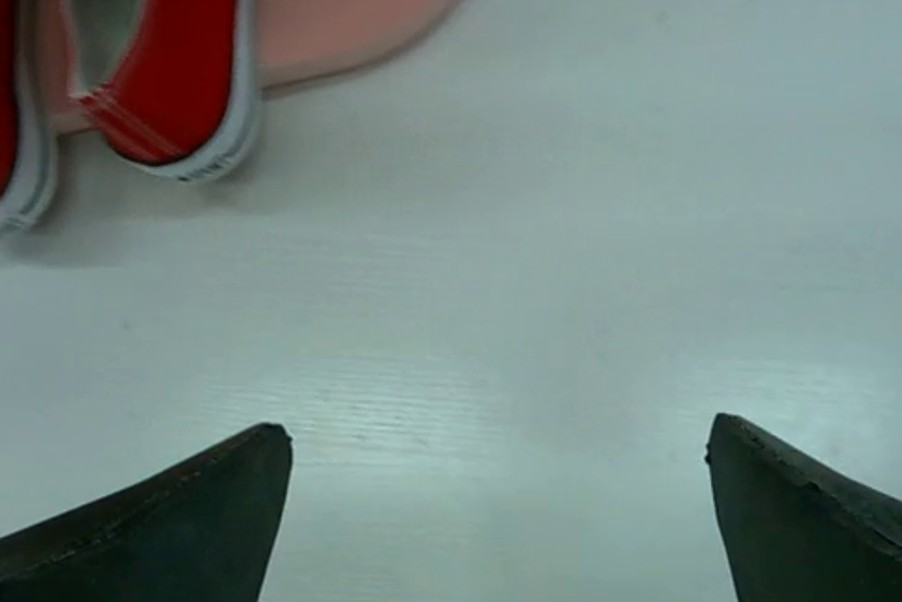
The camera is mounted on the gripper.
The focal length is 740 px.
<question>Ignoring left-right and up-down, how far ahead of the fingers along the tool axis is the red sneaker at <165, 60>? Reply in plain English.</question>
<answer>To be level with the red sneaker at <165, 60>, the gripper must still advance 18.8 cm.</answer>
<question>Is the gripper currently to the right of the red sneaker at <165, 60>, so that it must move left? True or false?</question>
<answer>True.</answer>
